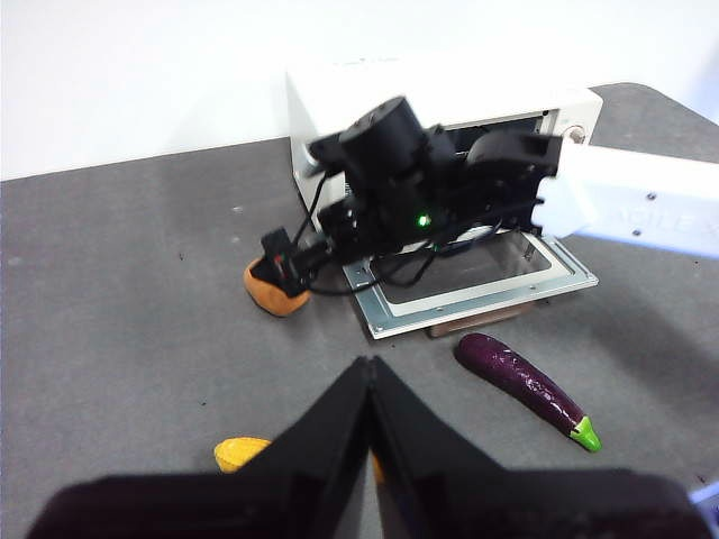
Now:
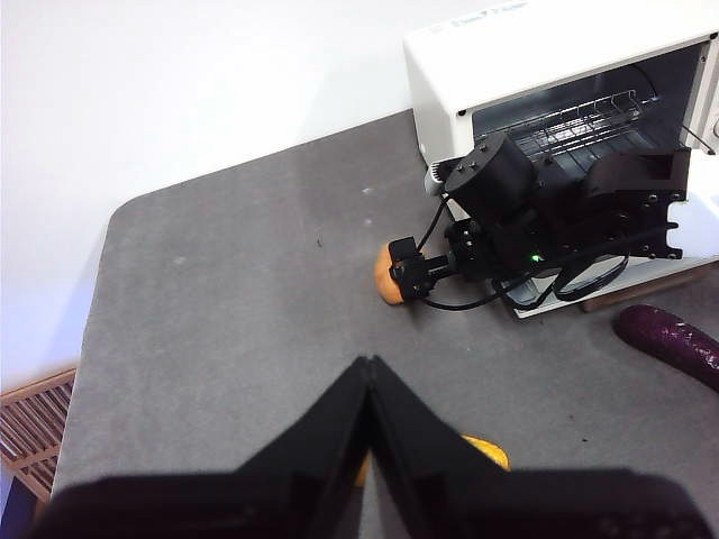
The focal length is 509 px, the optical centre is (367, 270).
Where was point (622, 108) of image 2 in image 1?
hidden
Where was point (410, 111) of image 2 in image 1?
[287, 139]
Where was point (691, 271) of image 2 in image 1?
[518, 306]
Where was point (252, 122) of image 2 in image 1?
[117, 124]
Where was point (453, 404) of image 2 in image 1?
hidden
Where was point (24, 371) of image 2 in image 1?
out of view
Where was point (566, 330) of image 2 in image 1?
[414, 353]
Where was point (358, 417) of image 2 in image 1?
on the gripper
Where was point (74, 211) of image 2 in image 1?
out of view
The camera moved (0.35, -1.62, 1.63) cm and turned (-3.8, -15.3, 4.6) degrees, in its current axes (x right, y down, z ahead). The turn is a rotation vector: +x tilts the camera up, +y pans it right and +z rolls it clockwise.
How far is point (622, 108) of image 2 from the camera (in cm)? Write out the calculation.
Match in image 1: hidden, so can't triangulate
Estimated depth ≈ 70.7 cm
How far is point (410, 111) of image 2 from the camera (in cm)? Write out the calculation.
Match in image 1: (287, 139)
Lens distortion: small
Corrected for the turn = (287, 139) rotated by (3.8, 15.3, -4.6) degrees = (412, 105)
Shift in y = 105 - 111 = -6 px, too small to triangulate
Estimated depth ≈ 90.1 cm
